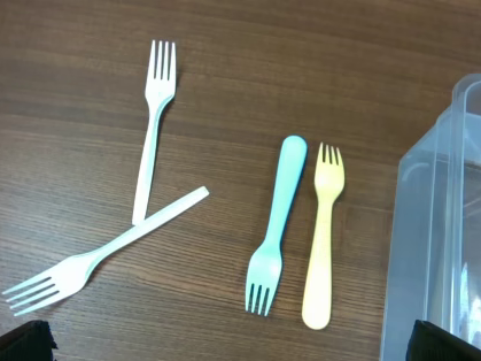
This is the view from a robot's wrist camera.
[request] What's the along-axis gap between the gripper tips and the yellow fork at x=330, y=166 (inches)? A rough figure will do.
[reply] roughly 9in
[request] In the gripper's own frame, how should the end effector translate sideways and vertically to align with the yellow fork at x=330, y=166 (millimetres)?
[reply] right 85mm, down 38mm
